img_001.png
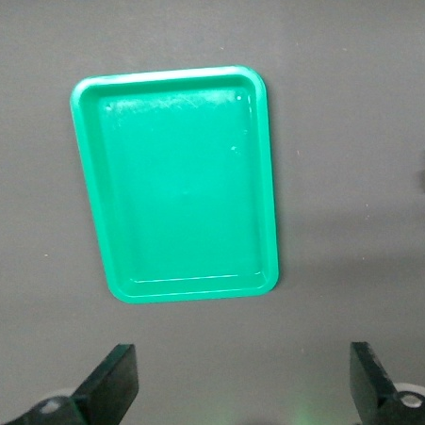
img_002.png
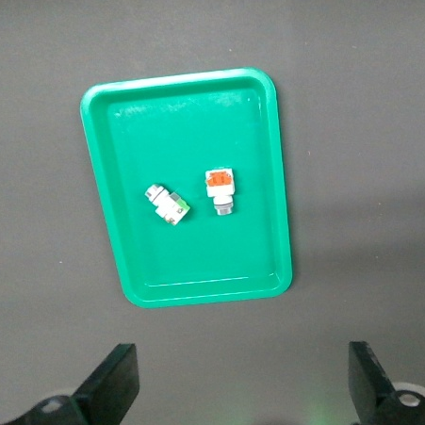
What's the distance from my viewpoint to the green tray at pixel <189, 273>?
0.584 m
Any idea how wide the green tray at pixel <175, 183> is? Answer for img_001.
0.265 m
